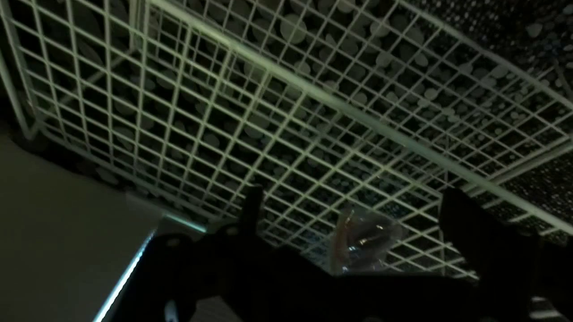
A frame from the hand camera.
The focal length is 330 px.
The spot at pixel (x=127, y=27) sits 21cm from the camera.
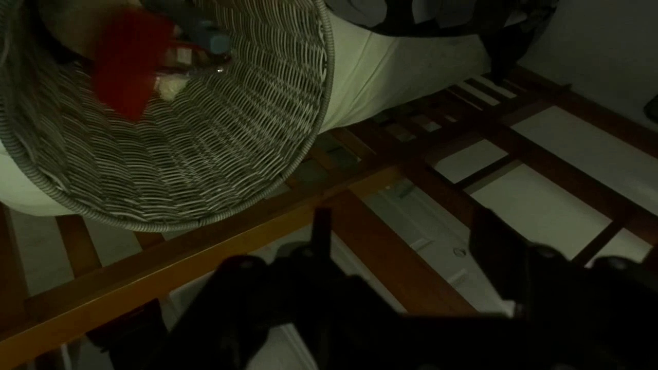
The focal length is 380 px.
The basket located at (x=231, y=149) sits 45cm from the camera.
